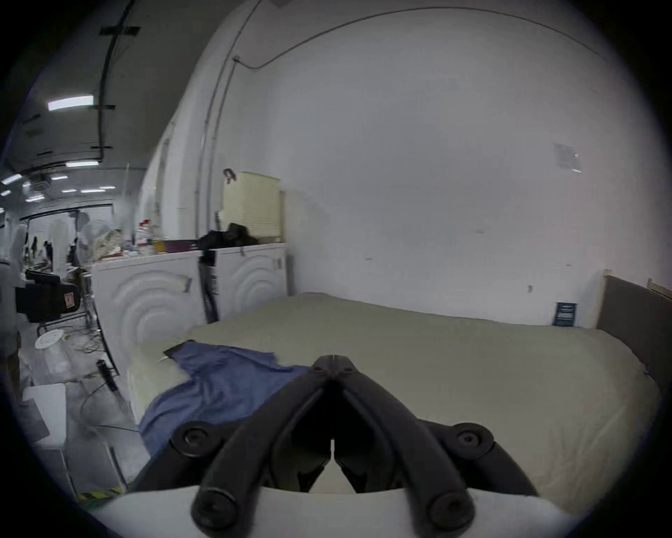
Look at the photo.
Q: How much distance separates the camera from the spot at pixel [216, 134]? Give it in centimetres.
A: 149.0 cm
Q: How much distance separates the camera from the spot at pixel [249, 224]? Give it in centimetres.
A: 121.5 cm
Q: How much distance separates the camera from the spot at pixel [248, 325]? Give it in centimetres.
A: 82.4 cm
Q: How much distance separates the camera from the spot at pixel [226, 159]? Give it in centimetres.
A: 165.9 cm
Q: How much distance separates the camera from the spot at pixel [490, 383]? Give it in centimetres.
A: 40.1 cm
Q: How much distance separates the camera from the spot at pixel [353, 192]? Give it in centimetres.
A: 122.4 cm
